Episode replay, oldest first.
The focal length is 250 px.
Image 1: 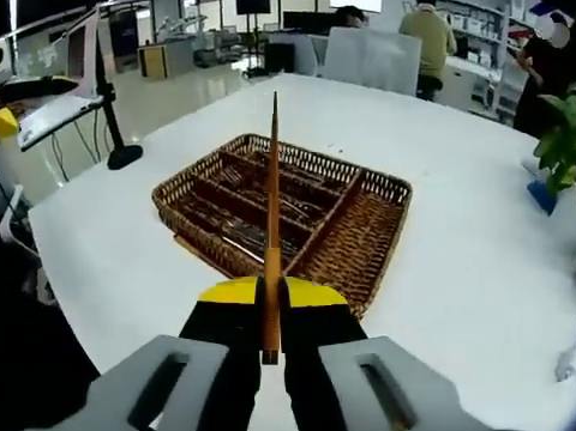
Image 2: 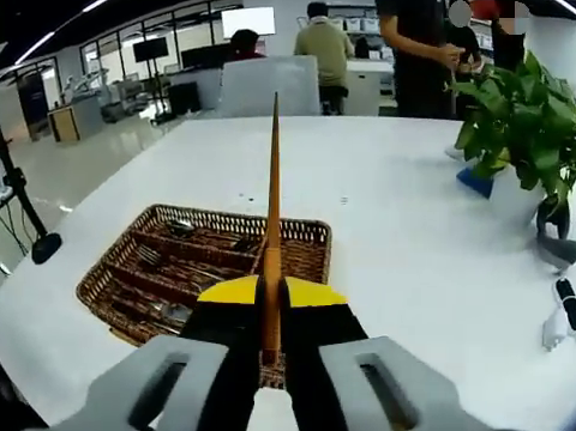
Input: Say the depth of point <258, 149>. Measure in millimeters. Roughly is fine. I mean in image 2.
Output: It's about 749 millimetres away.
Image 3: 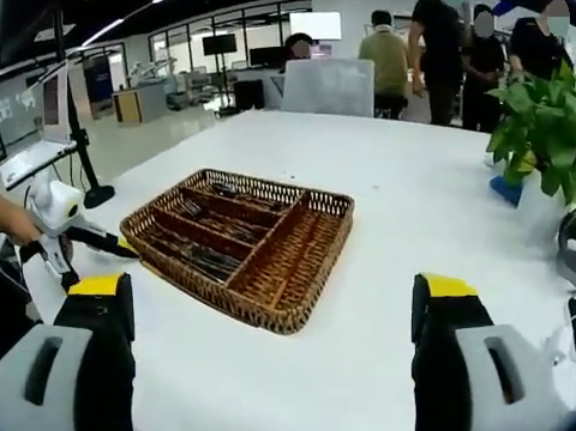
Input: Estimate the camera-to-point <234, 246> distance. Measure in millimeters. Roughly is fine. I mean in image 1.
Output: Its depth is about 353 millimetres.
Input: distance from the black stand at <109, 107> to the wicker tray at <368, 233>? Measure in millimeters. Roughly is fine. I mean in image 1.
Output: That's roughly 830 millimetres.
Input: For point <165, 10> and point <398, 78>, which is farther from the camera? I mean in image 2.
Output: Looks like point <165, 10>.
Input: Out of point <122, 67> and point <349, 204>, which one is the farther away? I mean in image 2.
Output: Point <122, 67>, by depth.
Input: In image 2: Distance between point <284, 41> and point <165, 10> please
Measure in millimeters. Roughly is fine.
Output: About 2961 millimetres apart.
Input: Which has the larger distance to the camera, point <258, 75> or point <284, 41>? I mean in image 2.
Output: Farther: point <284, 41>
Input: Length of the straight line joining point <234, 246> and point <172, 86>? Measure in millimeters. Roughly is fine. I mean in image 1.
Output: I get 4634 millimetres.
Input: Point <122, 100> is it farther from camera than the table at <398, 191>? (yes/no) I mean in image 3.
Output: yes
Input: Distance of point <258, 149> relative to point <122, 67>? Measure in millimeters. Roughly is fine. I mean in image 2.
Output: The distance is about 5891 millimetres.
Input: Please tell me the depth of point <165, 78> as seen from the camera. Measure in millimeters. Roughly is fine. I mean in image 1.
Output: The camera is 4154 millimetres from point <165, 78>.
